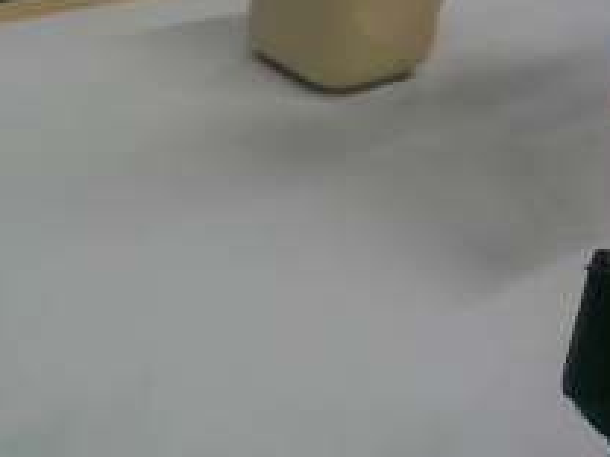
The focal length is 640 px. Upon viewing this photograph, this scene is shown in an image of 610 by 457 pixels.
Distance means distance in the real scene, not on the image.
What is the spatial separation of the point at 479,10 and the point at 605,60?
94 millimetres

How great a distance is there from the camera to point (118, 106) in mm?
305

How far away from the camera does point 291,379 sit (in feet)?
0.608

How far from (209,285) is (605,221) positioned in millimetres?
162

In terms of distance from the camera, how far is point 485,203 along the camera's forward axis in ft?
0.896

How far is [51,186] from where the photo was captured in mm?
246

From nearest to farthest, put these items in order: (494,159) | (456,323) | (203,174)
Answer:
(456,323) → (203,174) → (494,159)

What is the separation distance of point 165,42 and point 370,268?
0.218m

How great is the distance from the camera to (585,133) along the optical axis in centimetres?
33.4

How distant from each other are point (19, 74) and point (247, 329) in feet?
0.711

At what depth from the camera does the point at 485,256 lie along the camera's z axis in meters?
0.245

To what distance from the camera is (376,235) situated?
0.246 metres

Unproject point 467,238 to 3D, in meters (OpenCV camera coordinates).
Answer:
(0.059, 0.004, 0.252)

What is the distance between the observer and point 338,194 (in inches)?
10.45

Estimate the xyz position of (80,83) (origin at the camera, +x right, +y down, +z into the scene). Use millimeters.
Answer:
(-118, -77, 322)

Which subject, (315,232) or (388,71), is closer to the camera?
(315,232)

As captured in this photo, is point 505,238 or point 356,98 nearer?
point 505,238

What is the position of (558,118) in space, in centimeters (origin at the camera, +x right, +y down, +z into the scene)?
(12.3, -5.4, 34.3)

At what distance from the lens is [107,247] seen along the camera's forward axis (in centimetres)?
22.0

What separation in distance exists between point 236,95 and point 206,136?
45mm

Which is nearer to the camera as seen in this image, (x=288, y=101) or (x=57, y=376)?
(x=57, y=376)

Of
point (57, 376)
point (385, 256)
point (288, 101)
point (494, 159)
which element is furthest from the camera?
point (288, 101)

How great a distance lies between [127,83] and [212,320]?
0.585 ft
